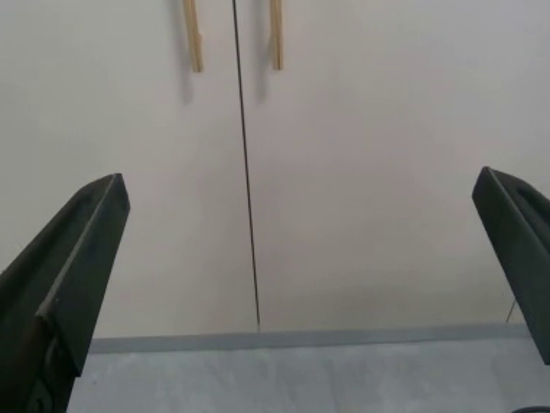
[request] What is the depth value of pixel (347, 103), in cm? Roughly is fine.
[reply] Approximately 52 cm.
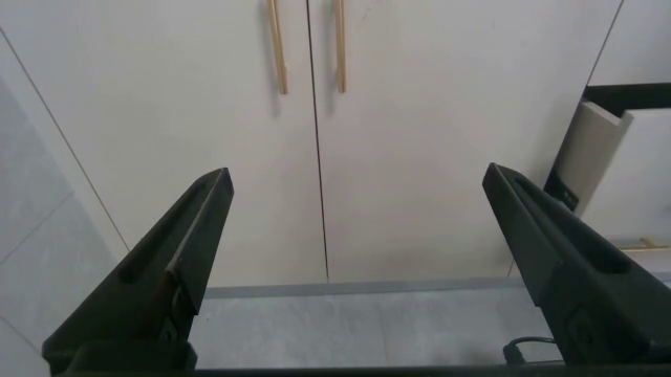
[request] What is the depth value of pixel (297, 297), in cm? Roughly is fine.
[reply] Approximately 88 cm.
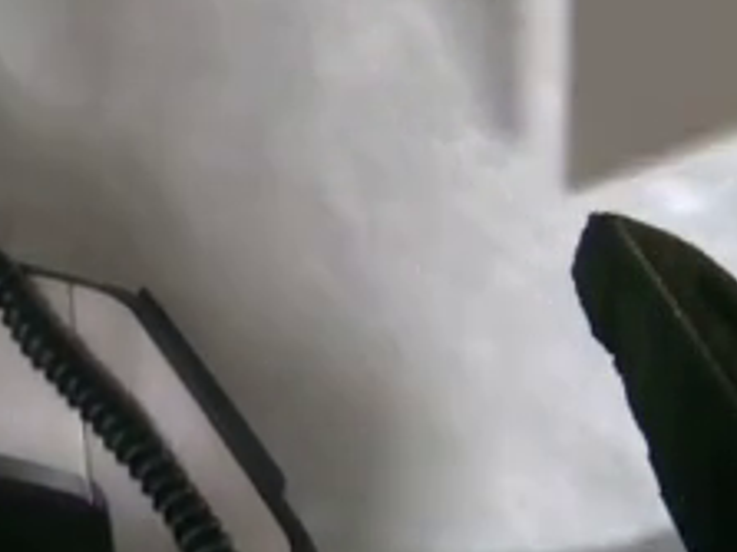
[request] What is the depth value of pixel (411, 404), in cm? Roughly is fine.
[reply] Approximately 76 cm.
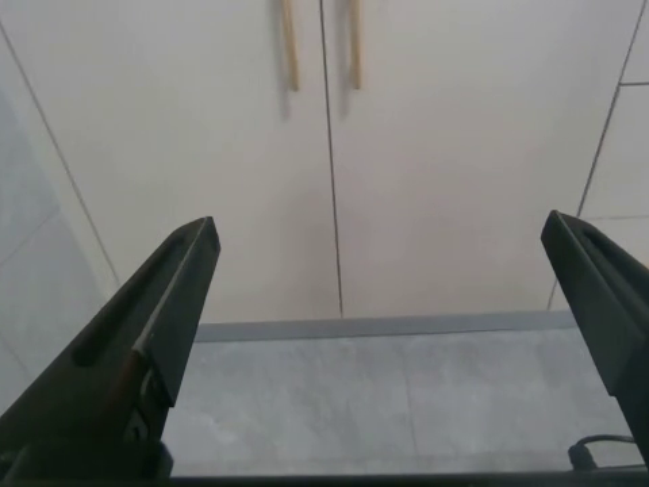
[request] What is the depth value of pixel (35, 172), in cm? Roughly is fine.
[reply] Approximately 66 cm.
